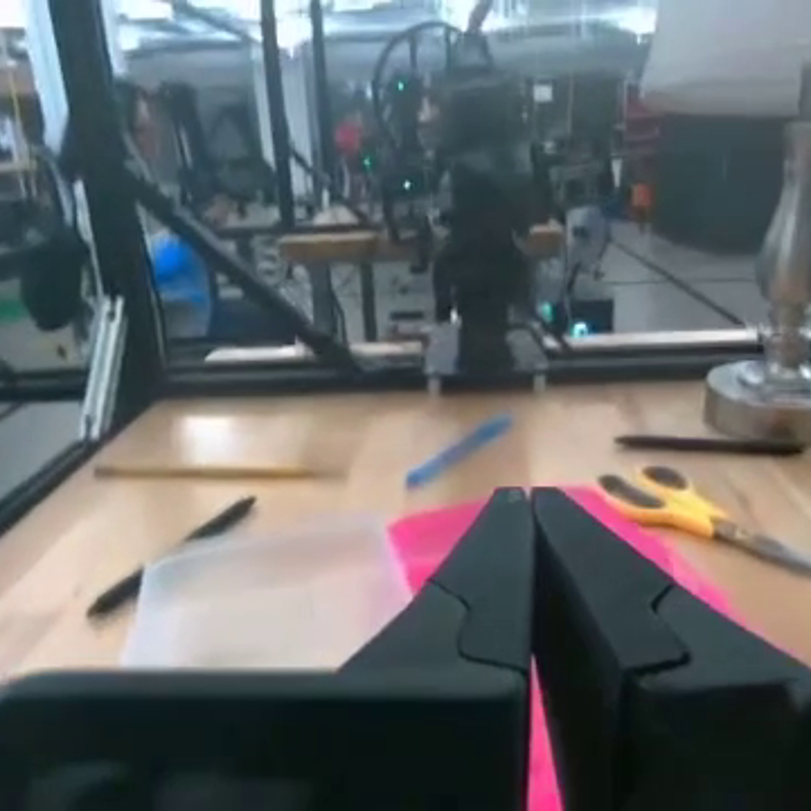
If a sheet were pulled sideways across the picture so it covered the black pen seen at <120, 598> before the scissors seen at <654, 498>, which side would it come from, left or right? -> Left.
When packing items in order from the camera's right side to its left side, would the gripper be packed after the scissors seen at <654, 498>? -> Yes.
